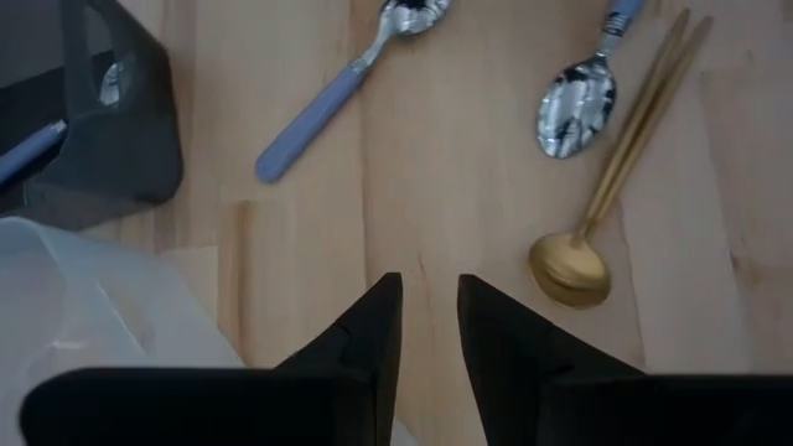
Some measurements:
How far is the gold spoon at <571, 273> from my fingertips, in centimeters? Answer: 10.5 centimeters.
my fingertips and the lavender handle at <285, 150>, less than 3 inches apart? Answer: No.
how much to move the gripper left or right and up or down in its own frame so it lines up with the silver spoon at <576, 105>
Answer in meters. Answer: Right: 0.084 meters and up: 0.043 meters.
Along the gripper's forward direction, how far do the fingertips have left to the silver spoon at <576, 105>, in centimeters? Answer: 12.7 centimeters.
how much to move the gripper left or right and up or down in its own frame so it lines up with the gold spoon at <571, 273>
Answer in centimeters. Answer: Right: 7.0 centimeters and down: 2.9 centimeters.
